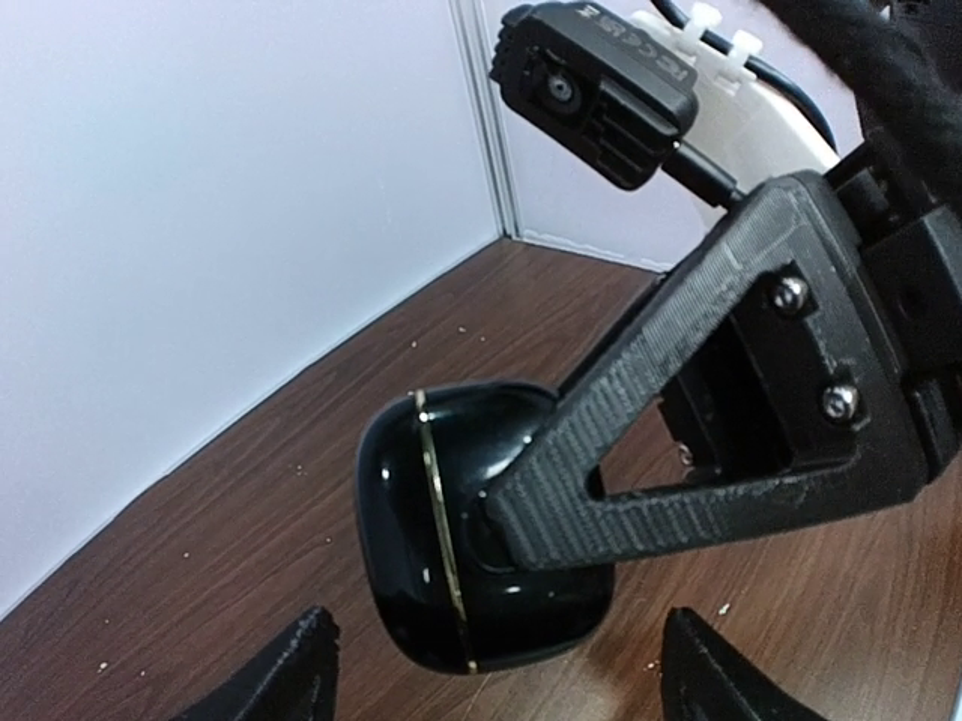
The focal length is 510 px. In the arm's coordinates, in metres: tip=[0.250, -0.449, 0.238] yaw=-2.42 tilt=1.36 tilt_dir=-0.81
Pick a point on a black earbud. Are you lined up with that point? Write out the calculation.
Black earbud: at (462, 612)
Where the gripper would land if lowered vertically: (499, 638)
Gap right in the picture ≈ -0.003 m
Gap up in the picture ≈ -0.002 m
Picture right, in the arm's axes = (cos(yaw), sin(yaw)) = (cos(-2.42), sin(-2.42)) = (-0.751, -0.661)
Picture up, in the arm's axes = (-sin(yaw), cos(yaw)) = (0.661, -0.751)
Move = gap right · picture right + gap up · picture up = -0.003 · (-0.751, -0.661) + (-0.002) · (0.661, -0.751) = (0.001, 0.003) m
Goal = tip + move = (0.250, -0.449) + (0.001, 0.003) = (0.251, -0.446) m
Distance to move = √(0.001² + 0.003²) = 0.003 m
Lined up (within 0.02 m)? 0.003 < 0.02, so yes
